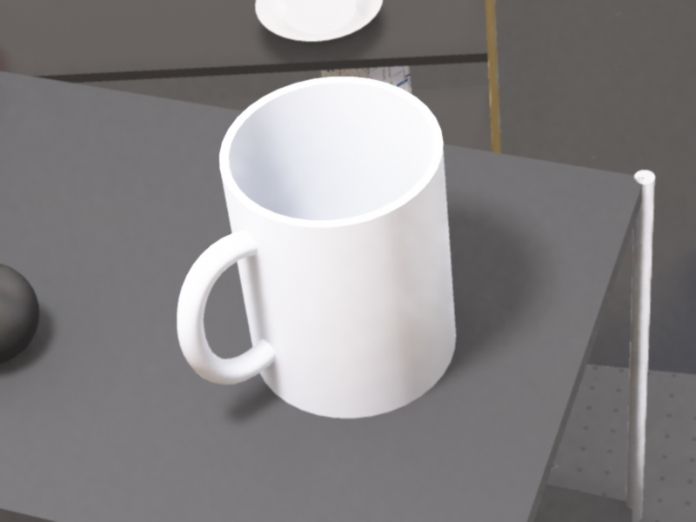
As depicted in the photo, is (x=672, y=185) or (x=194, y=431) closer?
(x=194, y=431)

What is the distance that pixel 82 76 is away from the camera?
2173 mm

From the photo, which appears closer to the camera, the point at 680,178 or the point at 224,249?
the point at 224,249

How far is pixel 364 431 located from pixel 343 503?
1.42 inches

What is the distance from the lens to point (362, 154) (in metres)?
0.769

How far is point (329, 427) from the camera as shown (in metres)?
0.760

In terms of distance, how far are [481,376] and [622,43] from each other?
2062 millimetres

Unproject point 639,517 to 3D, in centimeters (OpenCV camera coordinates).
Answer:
(15.6, 13.7, 101.6)

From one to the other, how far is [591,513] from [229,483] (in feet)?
1.058

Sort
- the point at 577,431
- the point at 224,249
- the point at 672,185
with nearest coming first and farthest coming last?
the point at 224,249
the point at 577,431
the point at 672,185

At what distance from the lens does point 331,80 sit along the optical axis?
0.744 m

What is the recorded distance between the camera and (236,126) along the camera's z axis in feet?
2.395

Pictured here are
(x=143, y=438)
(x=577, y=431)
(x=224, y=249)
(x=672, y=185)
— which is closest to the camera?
(x=224, y=249)

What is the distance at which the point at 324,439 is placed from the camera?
0.756 m

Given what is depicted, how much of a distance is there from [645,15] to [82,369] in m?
2.134

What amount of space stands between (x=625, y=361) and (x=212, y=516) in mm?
1655

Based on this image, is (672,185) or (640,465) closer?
(640,465)

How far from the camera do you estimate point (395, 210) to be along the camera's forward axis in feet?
2.268

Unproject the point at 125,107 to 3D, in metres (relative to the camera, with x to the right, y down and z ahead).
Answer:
(-0.107, -0.074, 0.911)

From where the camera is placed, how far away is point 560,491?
1022 mm

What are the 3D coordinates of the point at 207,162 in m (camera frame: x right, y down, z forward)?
(-0.065, -0.046, 0.879)

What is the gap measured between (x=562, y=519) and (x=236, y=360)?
0.321 metres

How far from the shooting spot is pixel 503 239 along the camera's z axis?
826 mm
